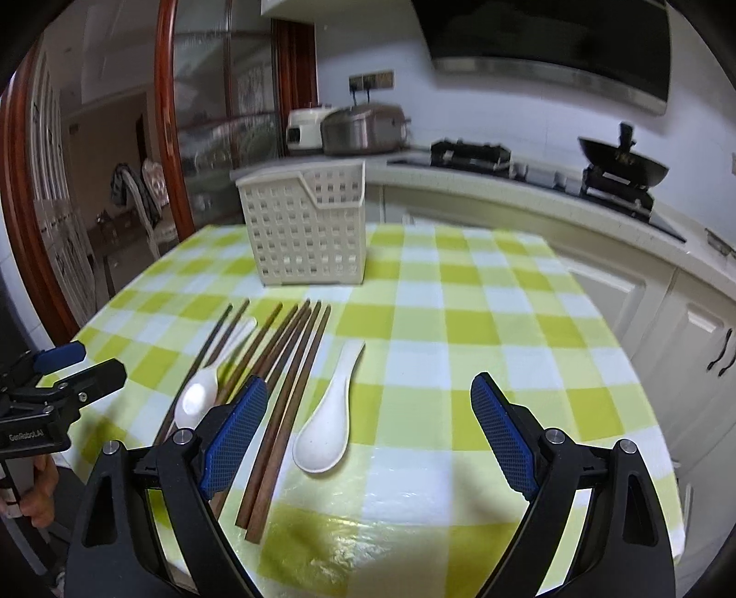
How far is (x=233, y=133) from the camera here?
3.673 ft

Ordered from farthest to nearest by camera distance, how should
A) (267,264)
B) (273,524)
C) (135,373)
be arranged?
(267,264)
(135,373)
(273,524)

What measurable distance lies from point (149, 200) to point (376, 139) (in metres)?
2.012

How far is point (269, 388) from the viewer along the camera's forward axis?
23.3cm

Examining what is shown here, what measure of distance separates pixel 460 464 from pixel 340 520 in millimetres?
91

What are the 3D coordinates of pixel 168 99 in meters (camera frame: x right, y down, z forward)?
(-0.854, -0.866, 0.727)

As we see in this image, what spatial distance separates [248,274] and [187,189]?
102.4cm

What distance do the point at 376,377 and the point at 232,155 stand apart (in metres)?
1.423

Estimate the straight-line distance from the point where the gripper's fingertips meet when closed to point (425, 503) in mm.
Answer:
102

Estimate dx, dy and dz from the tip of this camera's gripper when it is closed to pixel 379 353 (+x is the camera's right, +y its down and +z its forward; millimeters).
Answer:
(8, 10, 138)

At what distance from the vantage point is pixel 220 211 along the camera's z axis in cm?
124.4

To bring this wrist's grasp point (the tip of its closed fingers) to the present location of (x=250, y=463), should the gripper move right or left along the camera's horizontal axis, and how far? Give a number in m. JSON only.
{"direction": "left", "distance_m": 0.090}

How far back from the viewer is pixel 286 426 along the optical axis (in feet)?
0.660

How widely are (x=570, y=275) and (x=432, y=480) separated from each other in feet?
1.314

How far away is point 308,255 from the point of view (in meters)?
0.345

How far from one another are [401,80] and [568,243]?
41.33 inches

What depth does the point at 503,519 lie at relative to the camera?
131mm

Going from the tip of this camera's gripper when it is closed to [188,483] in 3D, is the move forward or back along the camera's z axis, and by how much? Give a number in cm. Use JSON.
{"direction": "back", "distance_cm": 7.7}

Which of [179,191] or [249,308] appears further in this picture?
[179,191]

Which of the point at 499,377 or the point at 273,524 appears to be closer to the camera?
the point at 273,524

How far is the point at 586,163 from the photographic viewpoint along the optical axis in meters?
0.733

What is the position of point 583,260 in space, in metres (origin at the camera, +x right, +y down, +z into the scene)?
(0.452, -0.092, 0.470)

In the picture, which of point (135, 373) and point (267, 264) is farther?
point (267, 264)

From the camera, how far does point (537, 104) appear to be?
0.727m

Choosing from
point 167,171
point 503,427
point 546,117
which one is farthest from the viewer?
point 167,171

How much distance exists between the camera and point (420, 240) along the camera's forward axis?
0.487 metres

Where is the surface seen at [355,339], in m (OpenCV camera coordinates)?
(-0.015, 0.035, 0.284)
